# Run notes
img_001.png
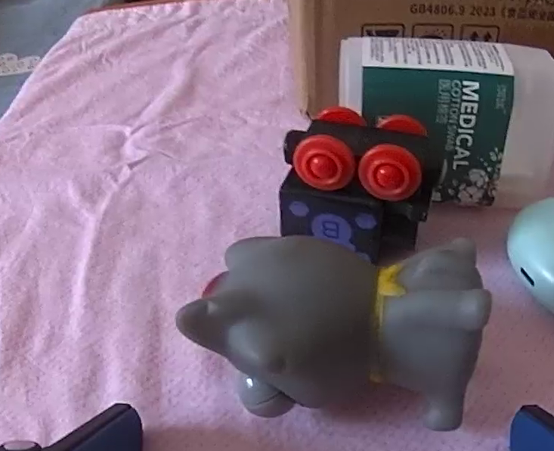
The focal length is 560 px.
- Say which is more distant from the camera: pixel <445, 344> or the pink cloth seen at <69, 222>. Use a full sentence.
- Given pixel <445, 344> and the pink cloth seen at <69, 222>, the farther one from the lens is the pink cloth seen at <69, 222>.
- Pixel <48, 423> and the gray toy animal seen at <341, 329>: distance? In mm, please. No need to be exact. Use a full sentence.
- The real-world distance between pixel <48, 423> and the gray toy animal seen at <341, 329> is approximately 96 millimetres.
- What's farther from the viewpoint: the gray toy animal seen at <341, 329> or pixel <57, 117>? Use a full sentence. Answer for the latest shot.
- As for the gray toy animal seen at <341, 329> and pixel <57, 117>, the farther away is pixel <57, 117>.
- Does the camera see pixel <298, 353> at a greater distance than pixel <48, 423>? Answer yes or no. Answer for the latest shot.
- no
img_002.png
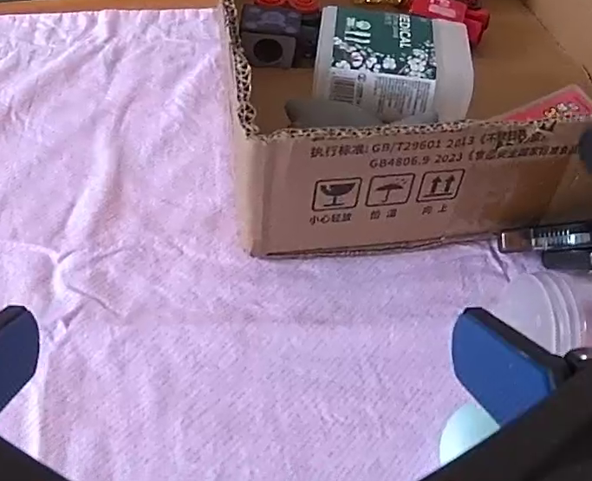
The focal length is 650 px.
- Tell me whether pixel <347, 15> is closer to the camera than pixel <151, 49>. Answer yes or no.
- yes
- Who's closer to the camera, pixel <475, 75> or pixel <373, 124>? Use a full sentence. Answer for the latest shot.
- Comparing how far pixel <475, 75> and pixel <373, 124> are from the camera, the nearer is pixel <373, 124>.
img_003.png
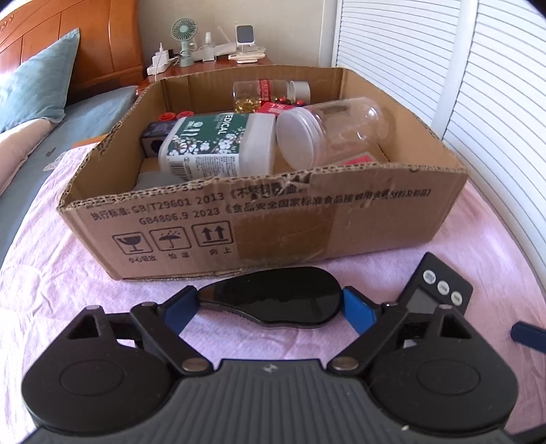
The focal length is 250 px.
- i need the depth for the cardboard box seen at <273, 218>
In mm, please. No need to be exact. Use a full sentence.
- The image puts the cardboard box seen at <273, 218> at a depth of 131 millimetres.
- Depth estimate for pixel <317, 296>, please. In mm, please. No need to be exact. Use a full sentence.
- The camera sees pixel <317, 296> at a depth of 139 millimetres.
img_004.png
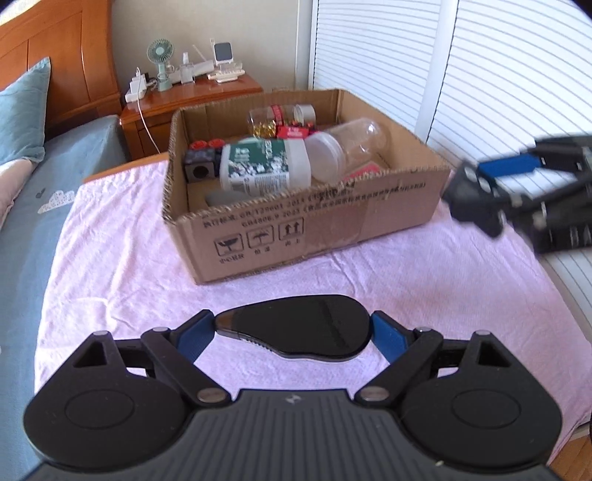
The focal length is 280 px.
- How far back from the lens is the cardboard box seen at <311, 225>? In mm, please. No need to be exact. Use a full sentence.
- From the lens, the cardboard box seen at <311, 225> is about 216 millimetres away.
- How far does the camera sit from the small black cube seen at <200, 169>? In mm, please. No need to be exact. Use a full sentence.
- The distance from the camera to the small black cube seen at <200, 169> is 285 millimetres.
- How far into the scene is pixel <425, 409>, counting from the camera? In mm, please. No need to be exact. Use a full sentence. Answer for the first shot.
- The estimated depth of pixel <425, 409> from the camera is 139 millimetres.
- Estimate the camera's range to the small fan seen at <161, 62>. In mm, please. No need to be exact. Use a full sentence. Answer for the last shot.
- The camera is separated from the small fan seen at <161, 62> by 753 millimetres.
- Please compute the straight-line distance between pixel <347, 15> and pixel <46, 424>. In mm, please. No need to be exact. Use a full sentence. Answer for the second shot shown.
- The estimated distance from pixel <46, 424> to pixel <347, 15> is 257 millimetres.
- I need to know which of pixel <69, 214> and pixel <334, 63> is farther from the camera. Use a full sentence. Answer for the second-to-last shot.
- Of pixel <69, 214> and pixel <334, 63>, the camera is farther from pixel <334, 63>.
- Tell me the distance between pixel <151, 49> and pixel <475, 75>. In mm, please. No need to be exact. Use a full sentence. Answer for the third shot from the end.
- In the real scene, pixel <151, 49> and pixel <475, 75> are separated by 215 millimetres, point to point.
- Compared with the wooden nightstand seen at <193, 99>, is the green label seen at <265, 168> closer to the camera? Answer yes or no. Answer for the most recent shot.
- yes
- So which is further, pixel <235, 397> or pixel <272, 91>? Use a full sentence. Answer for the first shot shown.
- Comparing pixel <235, 397> with pixel <272, 91>, the object at greater depth is pixel <272, 91>.
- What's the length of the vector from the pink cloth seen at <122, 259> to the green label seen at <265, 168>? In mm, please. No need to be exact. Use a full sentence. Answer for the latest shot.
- As the crow flies, the pink cloth seen at <122, 259> to the green label seen at <265, 168> is 170 millimetres.
